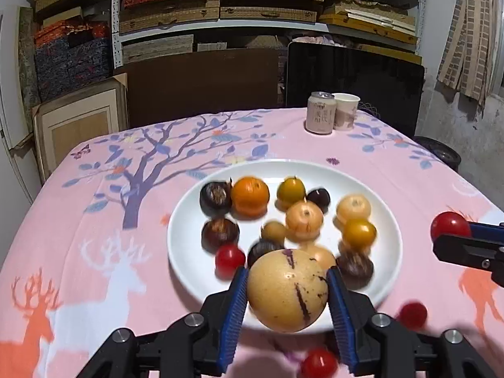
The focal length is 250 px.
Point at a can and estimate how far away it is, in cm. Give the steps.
Pixel: (320, 112)
Endpoints: (306, 111), (335, 114)
Apparent size = sqrt((335 - 306)**2 + (114 - 111)**2) = 29 px
Actual size ~ 6.4 cm
Distance = focal length * actual size / apparent size = 250 * 6.4 / 29 = 55.2 cm
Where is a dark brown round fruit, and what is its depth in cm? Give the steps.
Pixel: (219, 231)
Endpoints: (201, 241), (237, 225)
Apparent size = sqrt((237 - 201)**2 + (241 - 225)**2) = 39 px
Actual size ~ 4.3 cm
Distance = focal length * actual size / apparent size = 250 * 4.3 / 39 = 27.6 cm
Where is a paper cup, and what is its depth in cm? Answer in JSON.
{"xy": [347, 101], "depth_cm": 52.8}
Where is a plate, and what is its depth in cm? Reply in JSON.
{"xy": [192, 264], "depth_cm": 23.3}
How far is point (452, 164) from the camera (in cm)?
125.4
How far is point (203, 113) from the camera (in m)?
1.218
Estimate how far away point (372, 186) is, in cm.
39.8
